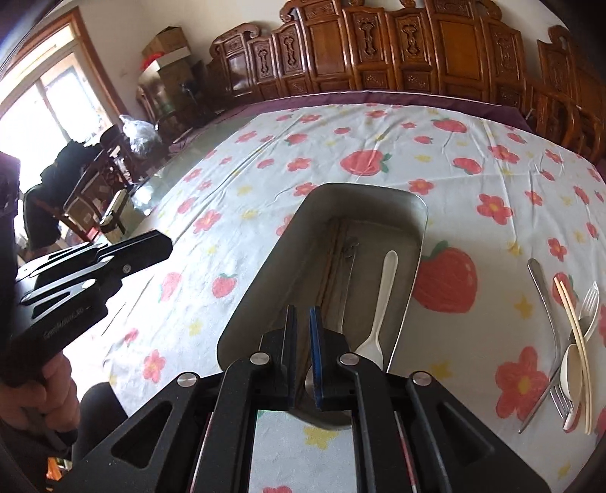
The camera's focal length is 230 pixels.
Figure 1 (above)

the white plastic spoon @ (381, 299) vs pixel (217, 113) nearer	the white plastic spoon @ (381, 299)
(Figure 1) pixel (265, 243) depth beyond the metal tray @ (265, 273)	0.093 metres
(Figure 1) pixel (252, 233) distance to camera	0.311 metres
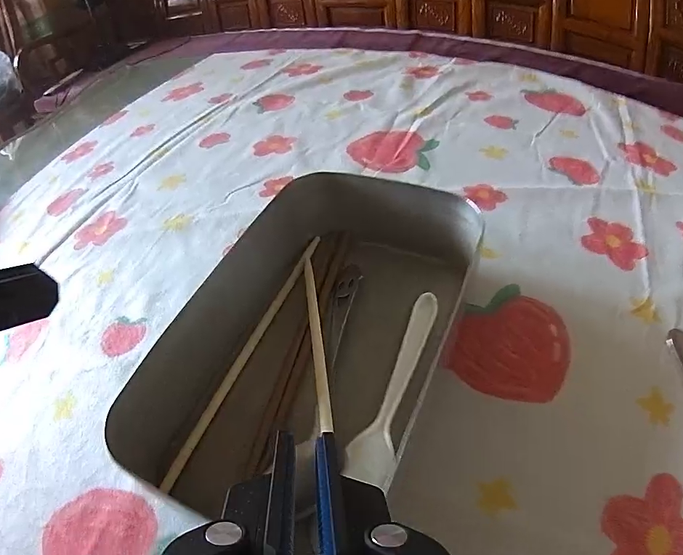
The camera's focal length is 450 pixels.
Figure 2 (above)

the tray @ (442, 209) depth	0.259 metres
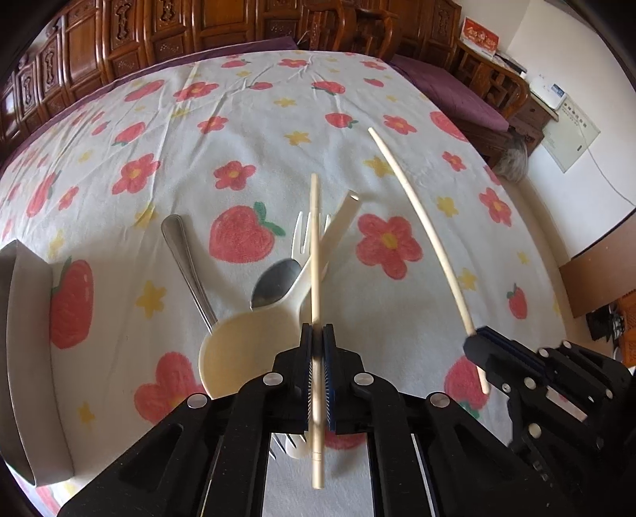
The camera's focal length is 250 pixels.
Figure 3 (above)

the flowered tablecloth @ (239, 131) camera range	0.211 metres
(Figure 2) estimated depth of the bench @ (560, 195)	0.335 metres
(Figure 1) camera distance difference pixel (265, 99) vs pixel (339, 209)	1.057 metres
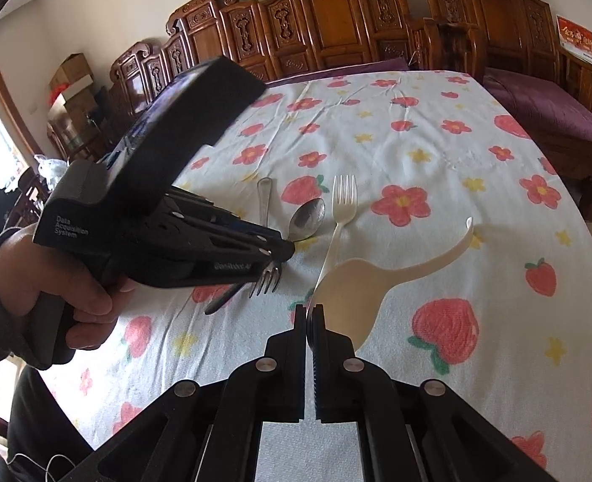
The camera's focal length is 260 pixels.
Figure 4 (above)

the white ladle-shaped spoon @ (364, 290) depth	0.149 metres
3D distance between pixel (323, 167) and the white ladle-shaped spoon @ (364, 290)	0.192 metres
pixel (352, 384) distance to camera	0.070 metres
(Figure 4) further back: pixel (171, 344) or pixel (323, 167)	pixel (323, 167)
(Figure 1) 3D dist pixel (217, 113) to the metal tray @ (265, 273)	1.776 metres
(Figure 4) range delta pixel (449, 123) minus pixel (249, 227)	0.097 metres
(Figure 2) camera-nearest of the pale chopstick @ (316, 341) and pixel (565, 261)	the pale chopstick @ (316, 341)
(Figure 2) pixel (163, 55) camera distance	1.292 metres
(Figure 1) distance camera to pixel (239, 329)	0.178 metres
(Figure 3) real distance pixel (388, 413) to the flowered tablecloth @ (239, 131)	0.257 metres
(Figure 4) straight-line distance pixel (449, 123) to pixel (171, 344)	0.432 metres
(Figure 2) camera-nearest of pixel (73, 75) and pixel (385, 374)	pixel (385, 374)
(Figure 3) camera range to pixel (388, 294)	0.161 metres
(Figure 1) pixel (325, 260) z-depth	0.247 metres
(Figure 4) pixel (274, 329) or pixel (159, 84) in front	pixel (274, 329)
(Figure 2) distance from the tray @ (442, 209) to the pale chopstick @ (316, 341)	0.108 metres
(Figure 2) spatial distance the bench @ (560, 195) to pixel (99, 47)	1.814 metres
